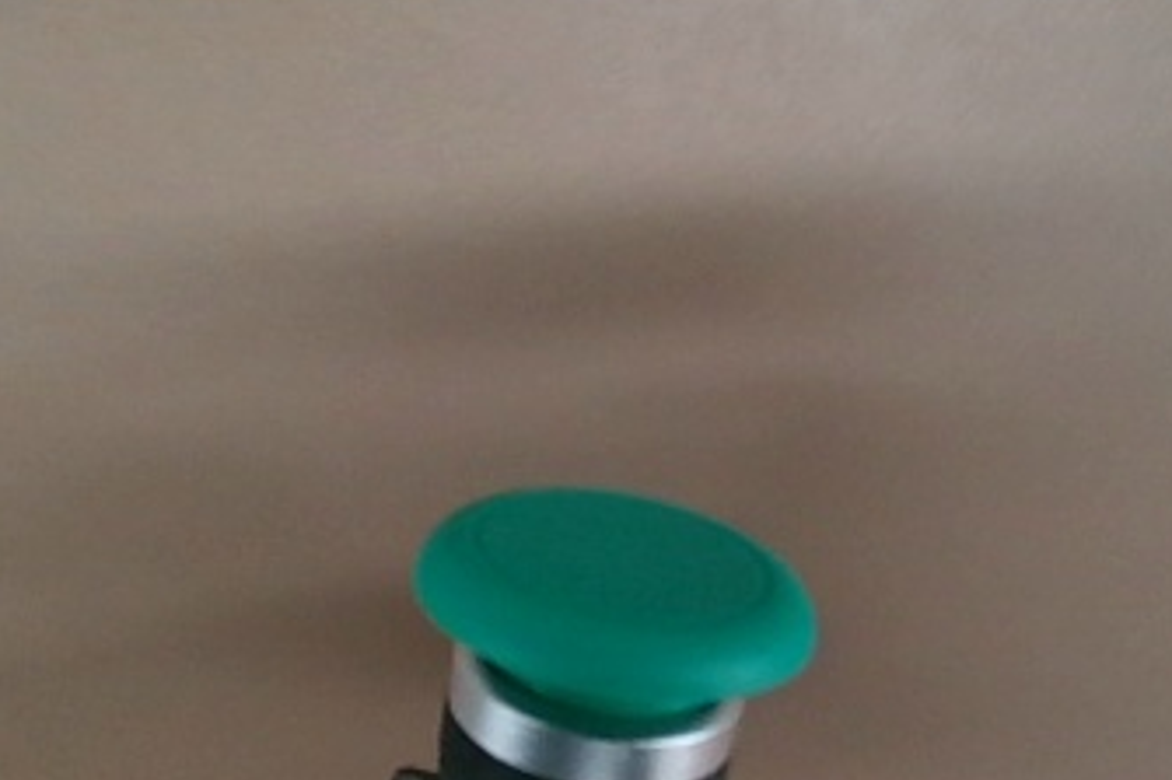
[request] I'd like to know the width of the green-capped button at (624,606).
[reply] Around 3.7 cm across.
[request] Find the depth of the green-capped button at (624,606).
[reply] Maybe 12.6 cm.
